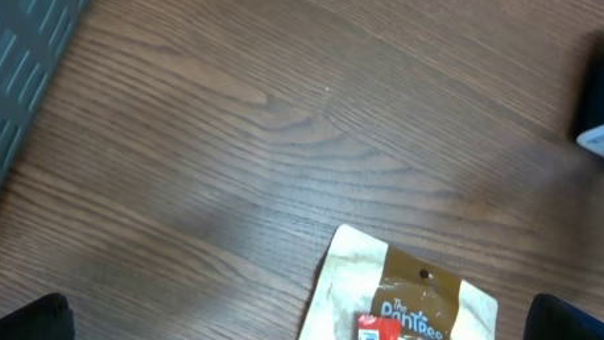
| distance from camera to the spot at pixel 576,222 | 39.5 centimeters |
| distance from camera to the spot at pixel 60,162 | 29.6 centimeters |
| distance from camera to the spot at pixel 340,335 | 31.6 centimeters |
| distance from camera to the spot at pixel 290,112 | 34.0 centimeters |
| distance from camera to the spot at pixel 52,45 | 26.7 centimeters |
| distance from camera to the spot at pixel 504,75 | 39.1 centimeters |
| range the spot at pixel 45,251 to the spot at pixel 60,162 | 6.2 centimeters |
